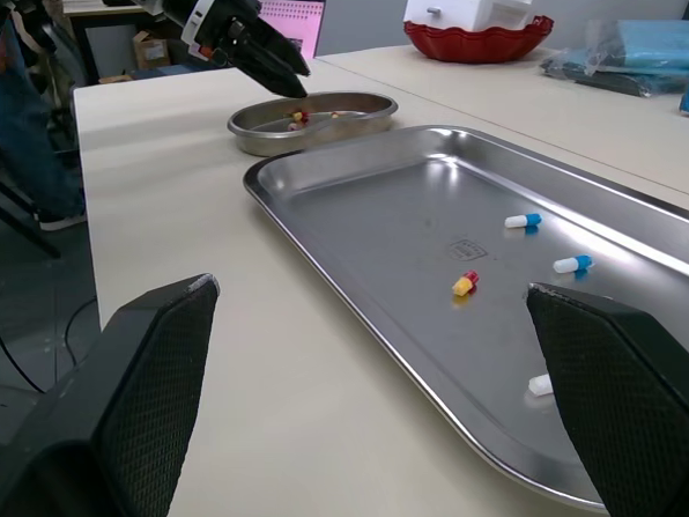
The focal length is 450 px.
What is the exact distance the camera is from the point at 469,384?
18.8 centimetres

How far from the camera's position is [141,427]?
0.063 meters

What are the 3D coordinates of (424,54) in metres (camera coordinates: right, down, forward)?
(0.141, -0.359, 0.796)

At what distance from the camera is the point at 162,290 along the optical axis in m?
0.086

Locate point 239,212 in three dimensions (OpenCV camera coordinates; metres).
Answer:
(-0.077, -0.034, 0.328)

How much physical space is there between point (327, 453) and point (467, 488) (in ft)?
0.163

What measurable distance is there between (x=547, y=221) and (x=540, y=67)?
50.3cm

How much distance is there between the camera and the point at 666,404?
0.061m

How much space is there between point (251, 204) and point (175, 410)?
0.902ft

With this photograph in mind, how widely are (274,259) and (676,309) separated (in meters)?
0.216

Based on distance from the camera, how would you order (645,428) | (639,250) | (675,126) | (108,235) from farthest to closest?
(675,126)
(108,235)
(639,250)
(645,428)

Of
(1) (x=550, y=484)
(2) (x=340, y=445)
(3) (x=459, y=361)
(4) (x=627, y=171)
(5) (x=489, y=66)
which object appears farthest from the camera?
(5) (x=489, y=66)

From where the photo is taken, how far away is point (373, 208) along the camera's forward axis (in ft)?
1.065

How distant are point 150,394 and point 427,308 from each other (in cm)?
18.0

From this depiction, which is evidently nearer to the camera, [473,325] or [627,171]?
[473,325]

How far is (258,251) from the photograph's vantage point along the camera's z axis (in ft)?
0.925

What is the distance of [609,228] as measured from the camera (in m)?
0.288

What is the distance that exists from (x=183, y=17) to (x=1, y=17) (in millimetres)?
164

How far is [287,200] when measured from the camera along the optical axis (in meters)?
0.333

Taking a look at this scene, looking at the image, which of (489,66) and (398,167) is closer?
(398,167)

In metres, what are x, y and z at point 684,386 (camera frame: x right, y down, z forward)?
(0.047, 0.018, 0.061)

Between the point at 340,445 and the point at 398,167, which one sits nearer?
the point at 340,445

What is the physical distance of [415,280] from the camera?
0.828 ft
